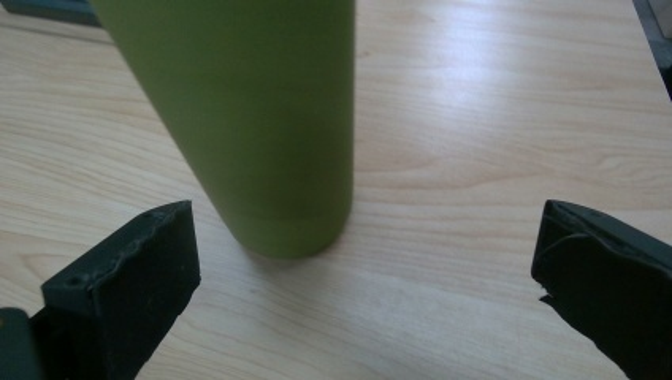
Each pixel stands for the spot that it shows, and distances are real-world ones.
The vector from pixel (78, 45) to pixel (320, 64) has a length of 32 cm.
The camera sees pixel (601, 86) at a depth of 24 cm.
The segment joining the bottle seen at (252, 119) and pixel (536, 110) has a length of 21 cm.
The bottle seen at (252, 119) lies at roughly 10 cm from the camera.
Measured from the camera, pixel (664, 106) is 23 cm away.
From where the picture was taken, pixel (641, 228) is about 18 cm away.
Relative to the camera, pixel (536, 110) sits at a depth of 23 cm.
